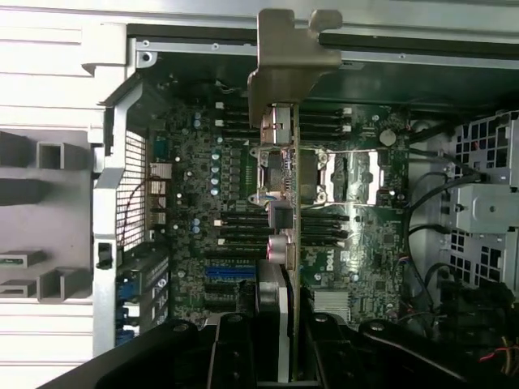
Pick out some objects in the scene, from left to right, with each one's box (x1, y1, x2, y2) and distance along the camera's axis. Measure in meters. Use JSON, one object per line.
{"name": "green motherboard", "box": [152, 100, 409, 327], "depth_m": 0.378}
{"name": "black cable", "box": [409, 224, 451, 235], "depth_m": 0.398}
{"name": "black cable", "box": [410, 147, 482, 175], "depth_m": 0.368}
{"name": "black cable", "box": [410, 122, 461, 144], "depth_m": 0.396}
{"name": "black cable", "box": [424, 263, 459, 286], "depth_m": 0.373}

